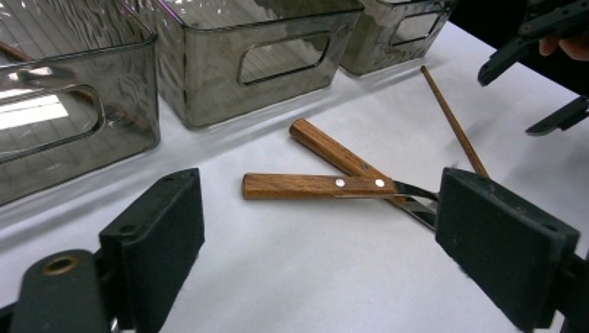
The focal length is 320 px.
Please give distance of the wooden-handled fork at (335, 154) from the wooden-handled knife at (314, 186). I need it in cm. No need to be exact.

4 centimetres

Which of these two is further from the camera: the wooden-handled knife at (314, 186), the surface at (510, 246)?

The wooden-handled knife at (314, 186)

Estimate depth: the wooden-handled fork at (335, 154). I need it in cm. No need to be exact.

23 centimetres

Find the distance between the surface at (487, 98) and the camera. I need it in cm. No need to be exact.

37 centimetres

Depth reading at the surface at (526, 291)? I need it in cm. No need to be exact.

7 centimetres

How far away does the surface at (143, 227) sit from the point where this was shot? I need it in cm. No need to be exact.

7 centimetres

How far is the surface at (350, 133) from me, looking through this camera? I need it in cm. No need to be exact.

27 centimetres

